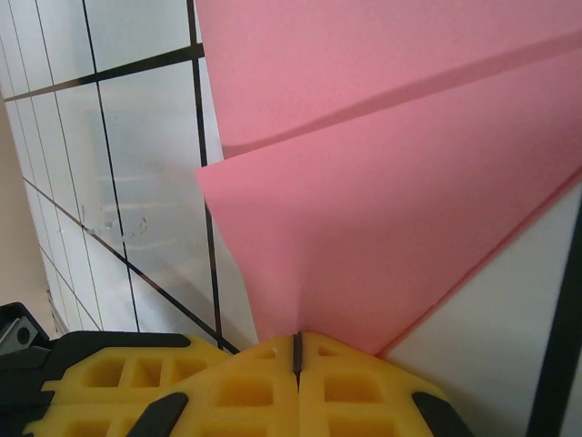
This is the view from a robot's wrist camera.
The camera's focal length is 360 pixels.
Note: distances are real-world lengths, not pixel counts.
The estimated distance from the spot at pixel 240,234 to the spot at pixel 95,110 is one hundred thirty-eight millimetres.
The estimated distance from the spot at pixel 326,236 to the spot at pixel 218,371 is thirty-six millimetres.
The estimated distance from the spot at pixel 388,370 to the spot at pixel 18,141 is five hundred thirty-six millimetres.
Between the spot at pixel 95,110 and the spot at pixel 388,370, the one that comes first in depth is the spot at pixel 388,370.
